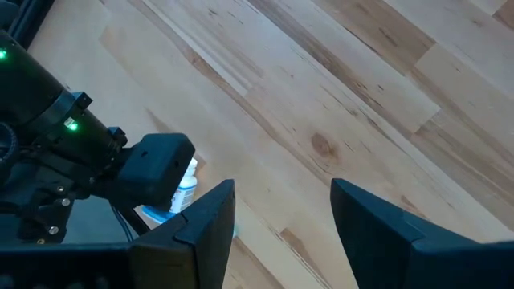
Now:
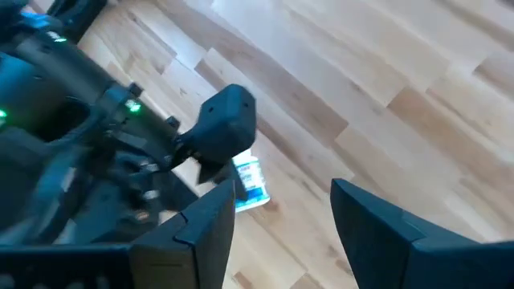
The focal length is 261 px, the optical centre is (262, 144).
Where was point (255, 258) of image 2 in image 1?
[305, 212]
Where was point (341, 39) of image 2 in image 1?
out of view
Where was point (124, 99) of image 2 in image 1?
moved
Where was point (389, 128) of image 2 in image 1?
[494, 45]
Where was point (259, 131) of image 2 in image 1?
[312, 56]
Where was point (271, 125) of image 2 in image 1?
[328, 48]
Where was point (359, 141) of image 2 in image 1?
[448, 64]
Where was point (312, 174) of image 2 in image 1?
[382, 109]
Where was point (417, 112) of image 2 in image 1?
out of view
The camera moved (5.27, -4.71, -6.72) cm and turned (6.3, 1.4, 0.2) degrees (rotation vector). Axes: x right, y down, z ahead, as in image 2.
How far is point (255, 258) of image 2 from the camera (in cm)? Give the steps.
In image 1: (305, 212)
Lens distortion: small
Corrected for the turn = (305, 212) rotated by (-6.3, -1.4, -0.2) degrees = (300, 243)
Disparity in x = 300 - 255 = 45 px
Pixels from centre = 300 - 262 = 38 px
Depth = (focal length * move right - pixels from centre * move ahead) / disparity = (261 * 5.27 - 38 * (-6.72)) / 45 = (1375.47 - (-255.36)) / 45 = 1630.83 / 45 = 36.2 cm
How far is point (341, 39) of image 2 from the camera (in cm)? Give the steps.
In image 1: out of view, so can't triangulate
Depth by eye ~ 34.5 cm
